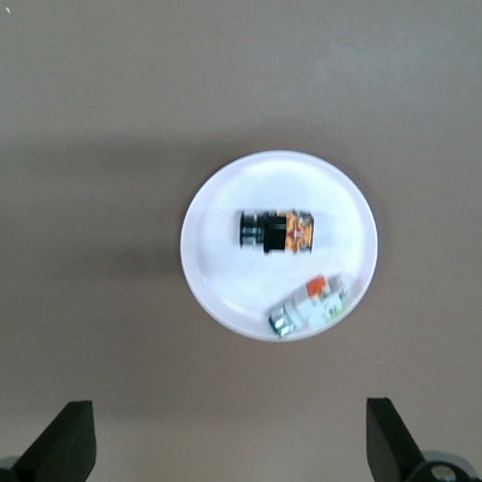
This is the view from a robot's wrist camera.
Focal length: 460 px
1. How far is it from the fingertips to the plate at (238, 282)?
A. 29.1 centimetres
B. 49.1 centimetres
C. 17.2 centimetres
A
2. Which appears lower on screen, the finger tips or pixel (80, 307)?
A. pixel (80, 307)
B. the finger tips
B
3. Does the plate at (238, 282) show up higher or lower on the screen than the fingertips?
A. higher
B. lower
A
